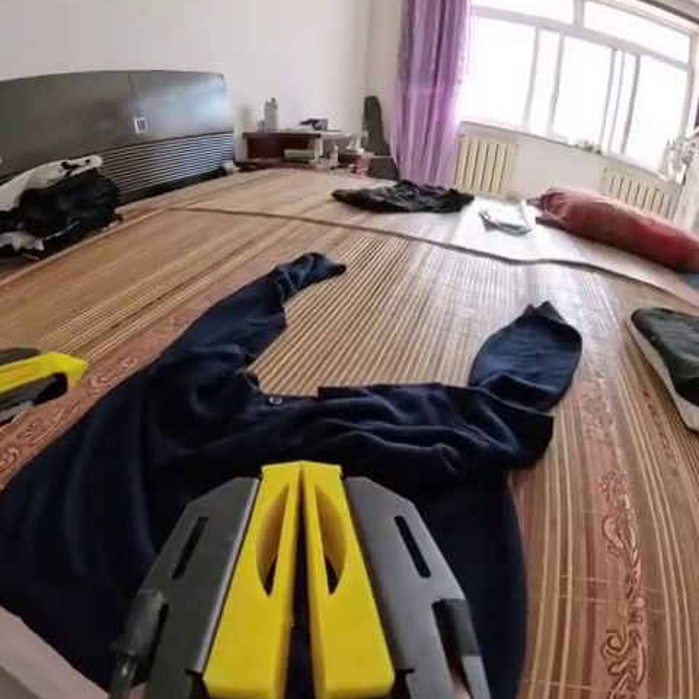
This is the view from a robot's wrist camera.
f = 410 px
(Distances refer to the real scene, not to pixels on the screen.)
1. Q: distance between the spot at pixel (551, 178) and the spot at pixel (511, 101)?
90.8 cm
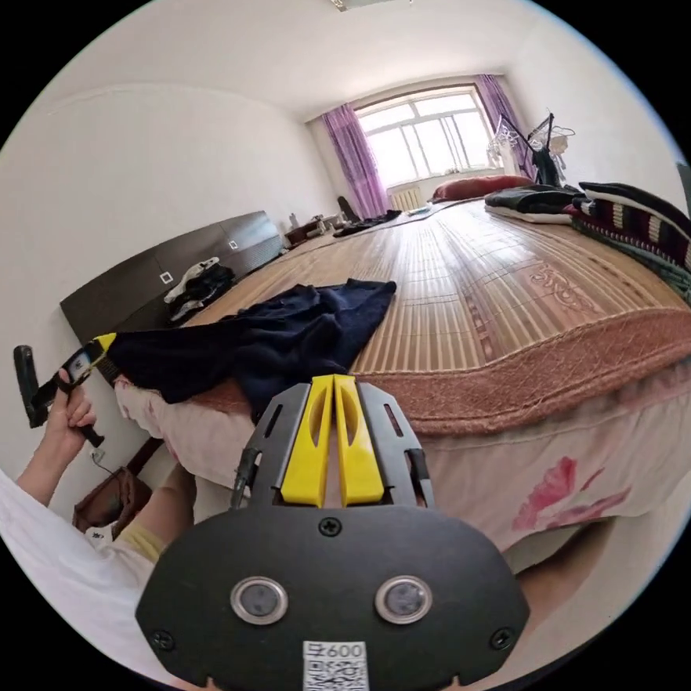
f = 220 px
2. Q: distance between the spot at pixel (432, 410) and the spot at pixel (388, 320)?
16.9 cm
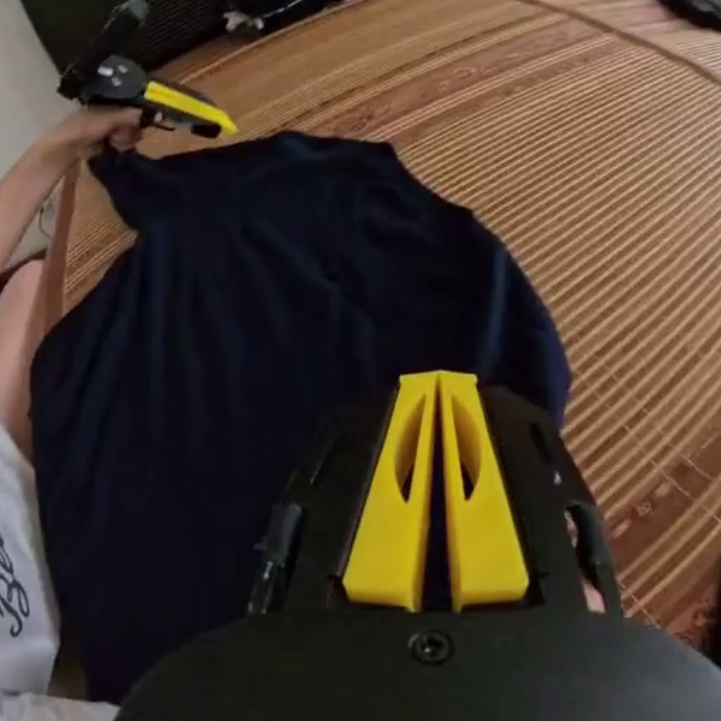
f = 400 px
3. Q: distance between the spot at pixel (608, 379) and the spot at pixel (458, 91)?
51.7 cm
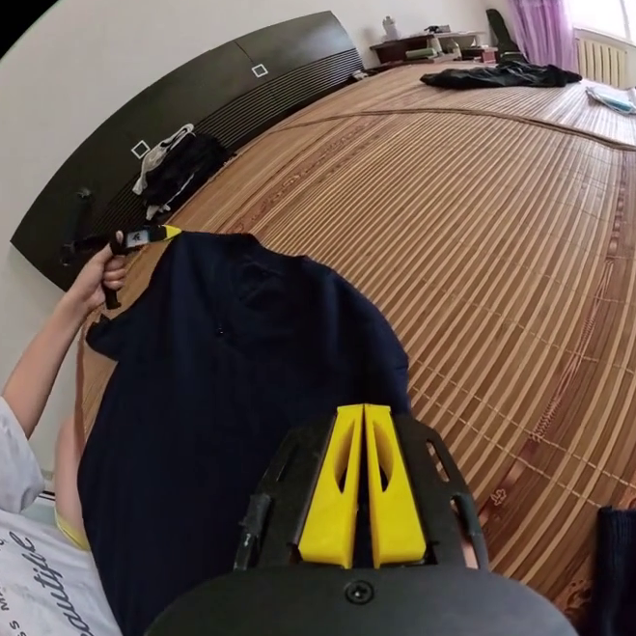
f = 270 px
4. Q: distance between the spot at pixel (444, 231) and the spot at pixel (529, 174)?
19.4 cm
